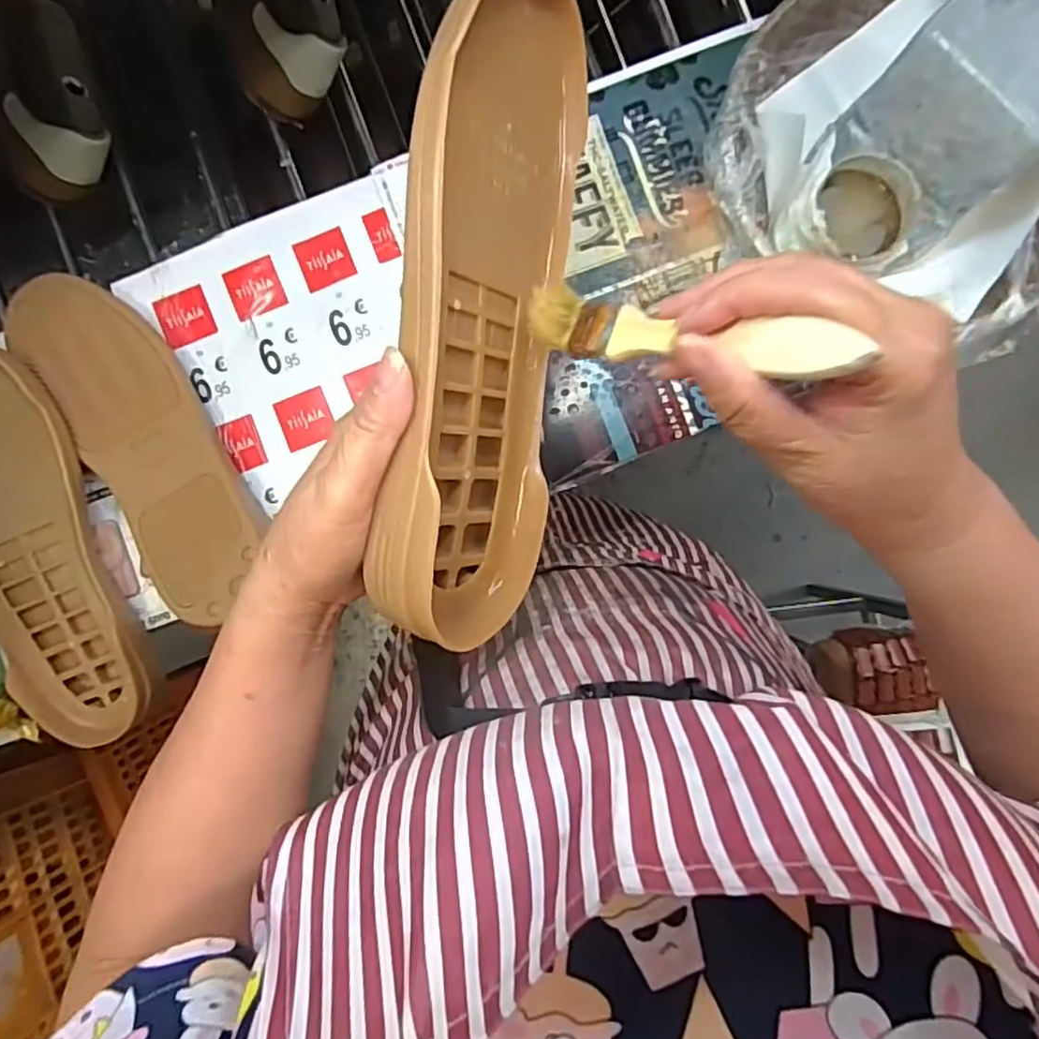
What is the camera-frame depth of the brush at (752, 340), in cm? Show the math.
Opposite edges: (528, 318), (875, 360)
Physical size parallel to the image plane ≈ 12.9 cm
Size in the image = √((875 − 528)² + (360 − 318)²) = 350 px
Focal length ≈ 660 px
Distance = focal length × physical size ÷ size in the image = 660 × 12.9 ÷ 350 = 24.3 cm
